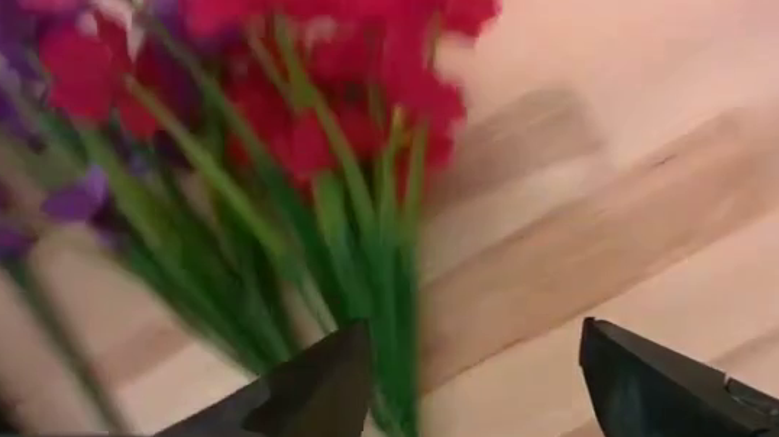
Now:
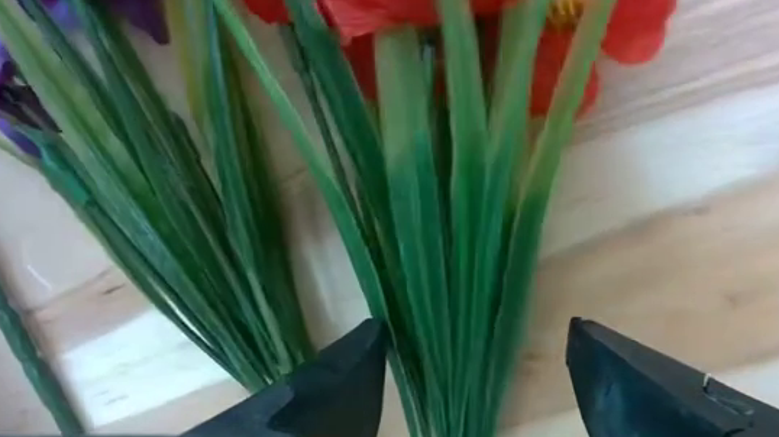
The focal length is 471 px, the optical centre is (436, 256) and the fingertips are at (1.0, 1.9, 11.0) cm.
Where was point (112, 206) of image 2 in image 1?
[173, 277]
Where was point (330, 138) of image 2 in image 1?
[287, 232]
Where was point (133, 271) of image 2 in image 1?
[185, 317]
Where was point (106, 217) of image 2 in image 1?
[166, 285]
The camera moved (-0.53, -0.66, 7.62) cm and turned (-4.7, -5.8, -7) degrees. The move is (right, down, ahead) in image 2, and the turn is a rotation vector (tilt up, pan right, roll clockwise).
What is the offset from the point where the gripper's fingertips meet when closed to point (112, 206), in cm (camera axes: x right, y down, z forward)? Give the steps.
Match in image 1: (173, 277)
Lens distortion: small
Corrected for the turn = (173, 277) rotated by (4.7, 5.8, 7) degrees = (234, 210)
Shift in x = 234 - 112 = 122 px
Pixels from centre = 234 - 436 = -202 px
Depth = (focal length · move right - pixels from centre · move ahead) / shift = (471 · (-0.53) - (-202) · 7.62) / 122 = (-249.63 - (-1539.24)) / 122 = 1289.61 / 122 = 10.6 cm
Right of the camera = (x - centre x) · depth / focal length = (112 - 436) · 10.6 / 471 = -7.3 cm
Down from the camera = (y - centre y) · depth / focal length = (206 - 256) · 10.6 / 471 = -1.1 cm
From the fingertips = (right, down, depth) - fingertips = (-7.3, -1.1, 10.6) - (1.0, 1.9, 11.0) = (-8.3, -3.0, -0.4) cm
If I closed now, would that point be between the fingertips? no
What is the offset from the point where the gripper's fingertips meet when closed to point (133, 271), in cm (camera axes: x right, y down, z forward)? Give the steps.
Match in image 1: (185, 317)
Lens distortion: small
Corrected for the turn = (185, 317) rotated by (4.7, 5.8, 7) degrees = (241, 250)
Shift in x = 241 - 133 = 108 px
Pixels from centre = 241 - 436 = -195 px
Depth = (focal length · move right - pixels from centre · move ahead) / shift = (471 · (-0.53) - (-195) · 7.62) / 108 = (-249.63 - (-1485.9)) / 108 = 1236.27 / 108 = 11.4 cm
Right of the camera = (x - centre x) · depth / focal length = (133 - 436) · 11.4 / 471 = -7.3 cm
Down from the camera = (y - centre y) · depth / focal length = (271 - 256) · 11.4 / 471 = 0.4 cm
From the fingertips = (right, down, depth) - fingertips = (-7.3, 0.4, 11.4) - (1.0, 1.9, 11.0) = (-8.3, -1.5, 0.4) cm
If I closed now, would that point be between the fingertips? no
